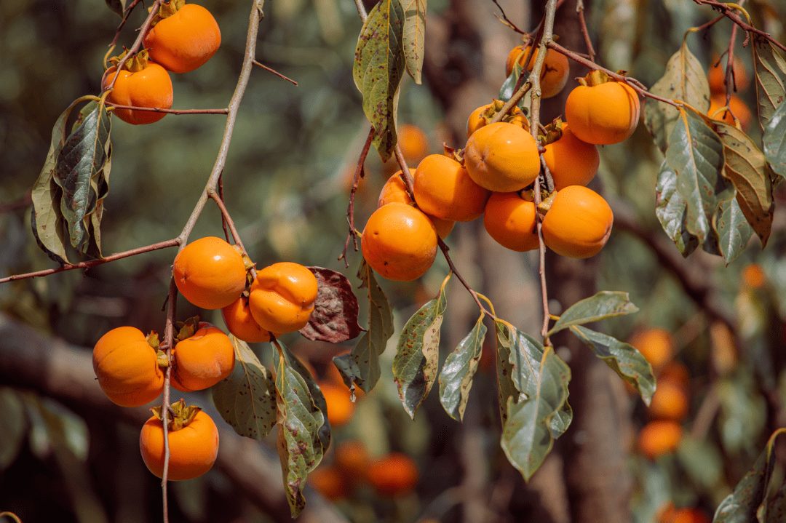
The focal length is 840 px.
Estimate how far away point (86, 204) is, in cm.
63.6
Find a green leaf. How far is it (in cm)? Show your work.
Pixel: (298, 425)
Edge pixels: (284, 345), (296, 516)
Size in pixels = √((296 - 284)² + (516 - 345)²) = 171 px
Actual size ≈ 13.4 cm
Distance = focal length · actual size / size in pixels = 840 · 13.4 / 171 = 65.8 cm
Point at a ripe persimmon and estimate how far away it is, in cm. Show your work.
Pixel: (127, 367)
Edge pixels: (110, 331), (144, 404)
Size in pixels = √((144 - 110)² + (404 - 331)²) = 81 px
Actual size ≈ 5.9 cm
Distance = focal length · actual size / size in pixels = 840 · 5.9 / 81 = 61.2 cm
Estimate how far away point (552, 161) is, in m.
0.648
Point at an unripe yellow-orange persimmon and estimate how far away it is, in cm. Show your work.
Pixel: (501, 158)
Edge pixels: (463, 153), (539, 163)
Size in pixels = √((539 - 463)² + (163 - 153)²) = 77 px
Actual size ≈ 5.4 cm
Distance = focal length · actual size / size in pixels = 840 · 5.4 / 77 = 58.9 cm
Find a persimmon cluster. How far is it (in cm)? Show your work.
Pixel: (509, 177)
Edge pixels: (365, 257), (639, 107)
Size in pixels = √((639 - 365)² + (257 - 107)²) = 312 px
Actual size ≈ 23.4 cm
Distance = focal length · actual size / size in pixels = 840 · 23.4 / 312 = 63.0 cm
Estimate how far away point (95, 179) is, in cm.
64.6
